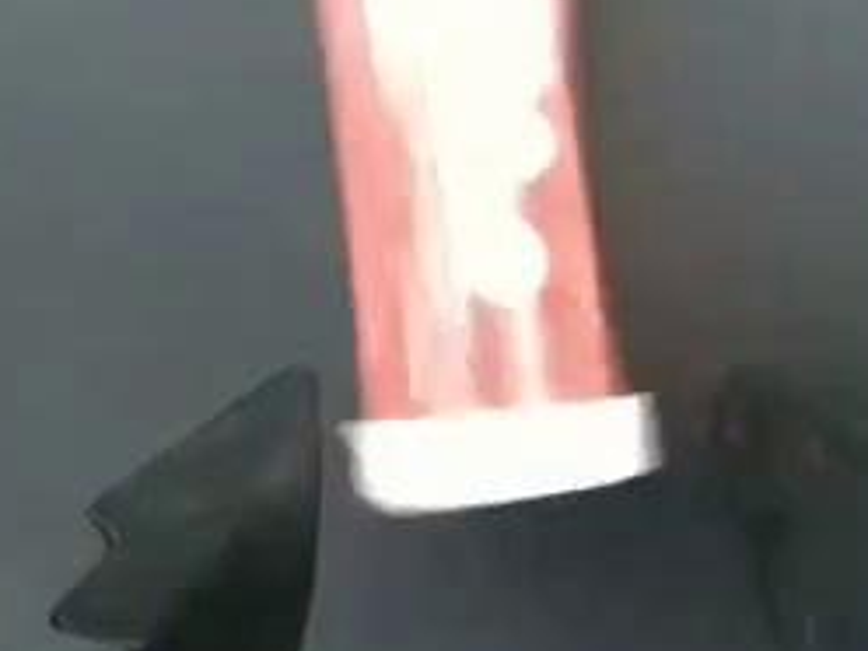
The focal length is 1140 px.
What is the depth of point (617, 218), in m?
0.123
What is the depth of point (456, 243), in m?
0.108
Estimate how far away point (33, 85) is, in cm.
15.7
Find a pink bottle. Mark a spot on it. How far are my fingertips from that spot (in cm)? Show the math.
Where the fingertips would meet: at (524, 410), depth ≈ 10.9 cm
Pink bottle: at (456, 138), depth ≈ 10.9 cm
Forward = object depth - fingertip depth = 10.9 - 10.9 = 0.0 cm
Right of the fingertips ≈ -0.6 cm
Down from the fingertips ≈ -2.6 cm
Distance = sqrt(forward^2 + right^2 + down^2) = sqrt(0.0^2 + (-0.6)^2 + (-2.6)^2) = 2.7 cm
